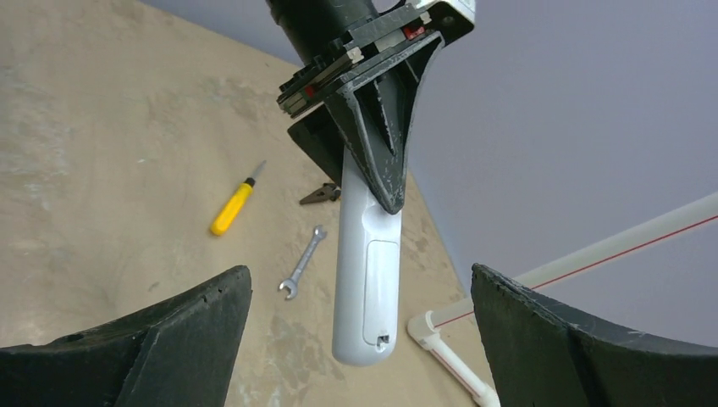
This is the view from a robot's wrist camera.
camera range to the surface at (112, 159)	15 inches
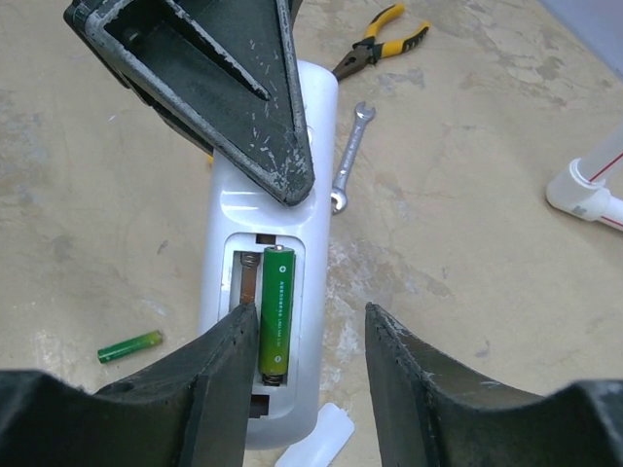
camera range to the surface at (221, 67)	6 inches
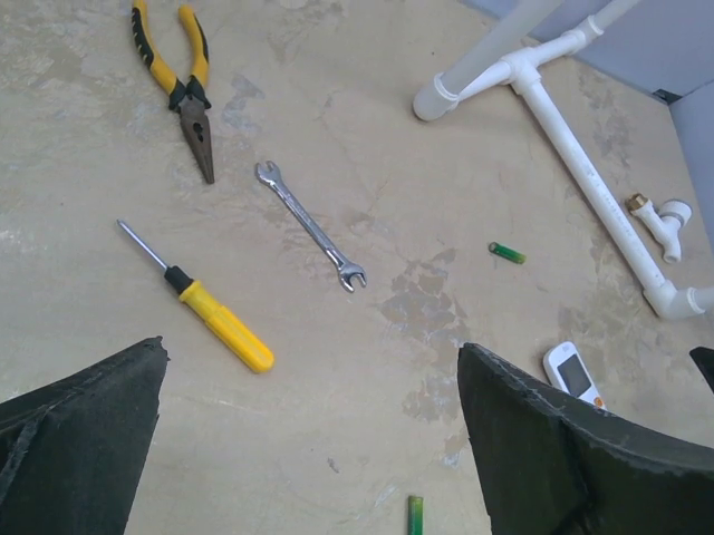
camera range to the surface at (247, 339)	13 inches
